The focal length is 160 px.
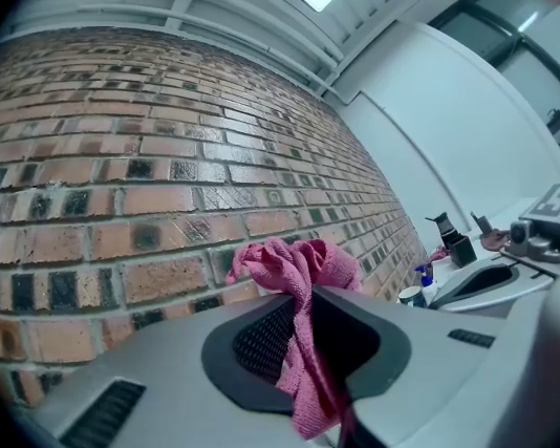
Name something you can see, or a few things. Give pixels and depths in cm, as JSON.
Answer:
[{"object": "cloth", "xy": [297, 268], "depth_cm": 10.5}]

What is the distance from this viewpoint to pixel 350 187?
0.627m

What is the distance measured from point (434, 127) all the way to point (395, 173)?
521 mm

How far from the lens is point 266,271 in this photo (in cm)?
10.7

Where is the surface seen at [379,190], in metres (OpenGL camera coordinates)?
(0.634, 0.213, -0.880)

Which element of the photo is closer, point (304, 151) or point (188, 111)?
point (188, 111)

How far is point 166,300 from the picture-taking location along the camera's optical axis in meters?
0.176

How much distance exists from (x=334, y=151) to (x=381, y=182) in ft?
1.893

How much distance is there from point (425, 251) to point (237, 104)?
1564 millimetres

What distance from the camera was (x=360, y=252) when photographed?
0.448 meters

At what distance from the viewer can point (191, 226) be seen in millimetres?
236

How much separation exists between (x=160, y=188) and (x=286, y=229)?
246 mm

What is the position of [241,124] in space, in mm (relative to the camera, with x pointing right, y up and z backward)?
(-120, 292, -416)

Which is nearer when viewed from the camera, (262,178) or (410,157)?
(262,178)

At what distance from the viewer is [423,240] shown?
98.4 cm

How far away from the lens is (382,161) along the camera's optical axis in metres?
1.179

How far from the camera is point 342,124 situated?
1.248 meters
